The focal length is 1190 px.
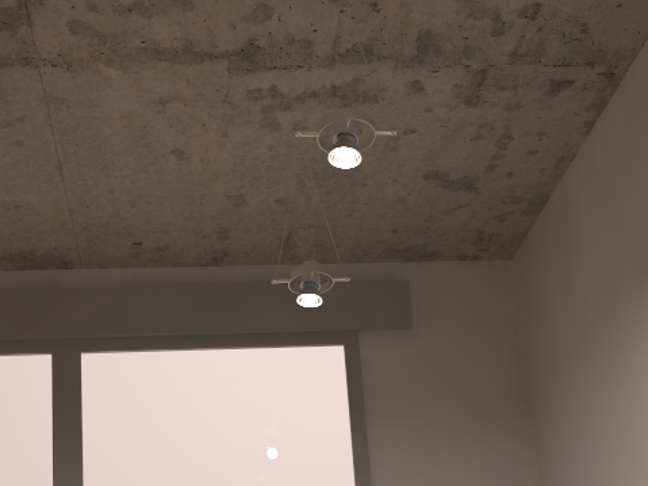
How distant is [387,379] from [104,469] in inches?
40.8

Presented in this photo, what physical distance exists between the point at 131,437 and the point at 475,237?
1.39 metres

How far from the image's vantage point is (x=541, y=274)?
162 inches

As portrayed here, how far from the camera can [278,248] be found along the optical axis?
423 cm

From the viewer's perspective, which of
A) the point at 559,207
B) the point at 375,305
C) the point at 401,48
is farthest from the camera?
the point at 375,305

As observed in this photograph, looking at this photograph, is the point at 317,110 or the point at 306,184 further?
the point at 306,184

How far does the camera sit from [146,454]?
4002mm

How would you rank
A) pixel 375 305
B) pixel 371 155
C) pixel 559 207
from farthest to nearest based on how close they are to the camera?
1. pixel 375 305
2. pixel 559 207
3. pixel 371 155

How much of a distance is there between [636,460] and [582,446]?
0.44 m

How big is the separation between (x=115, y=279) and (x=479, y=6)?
1799mm

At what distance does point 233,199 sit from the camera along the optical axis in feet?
12.7

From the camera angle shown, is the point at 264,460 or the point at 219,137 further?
the point at 264,460

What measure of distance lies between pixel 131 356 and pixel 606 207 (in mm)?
1690

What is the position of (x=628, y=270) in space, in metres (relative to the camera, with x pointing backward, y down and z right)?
(-3.33, 0.08, 0.84)

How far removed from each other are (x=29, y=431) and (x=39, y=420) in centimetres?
5

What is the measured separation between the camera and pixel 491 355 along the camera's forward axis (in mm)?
4298

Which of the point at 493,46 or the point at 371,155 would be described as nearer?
the point at 493,46

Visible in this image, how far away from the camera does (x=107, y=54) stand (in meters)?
3.12

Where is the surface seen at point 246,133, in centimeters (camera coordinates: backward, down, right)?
(-351, -31, -22)

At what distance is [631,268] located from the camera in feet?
10.9

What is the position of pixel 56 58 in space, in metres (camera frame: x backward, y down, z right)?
(-3.12, -0.46, -0.67)

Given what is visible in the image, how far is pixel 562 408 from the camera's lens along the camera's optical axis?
388 centimetres

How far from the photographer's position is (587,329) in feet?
12.0
